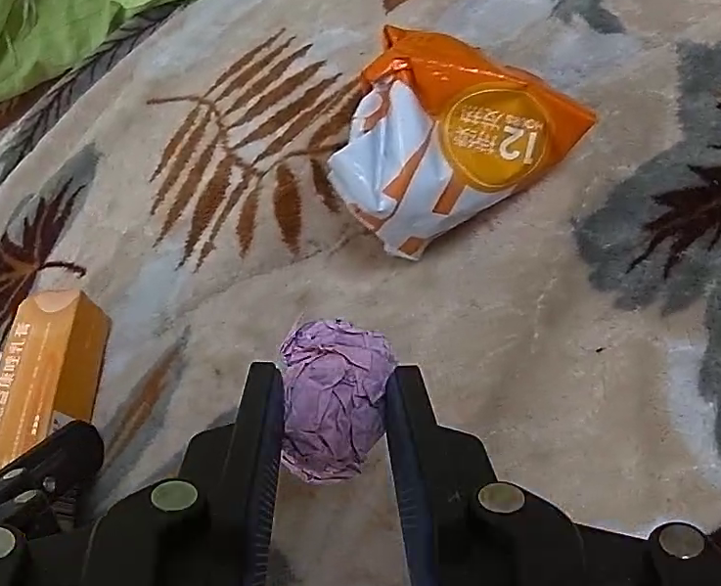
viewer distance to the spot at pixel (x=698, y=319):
5.9 inches
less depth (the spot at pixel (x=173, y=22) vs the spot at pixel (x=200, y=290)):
the spot at pixel (x=200, y=290)
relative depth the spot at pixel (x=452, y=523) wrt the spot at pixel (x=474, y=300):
-3.8 inches
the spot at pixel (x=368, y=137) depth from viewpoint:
6.5 inches
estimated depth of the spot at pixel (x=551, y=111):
6.2 inches
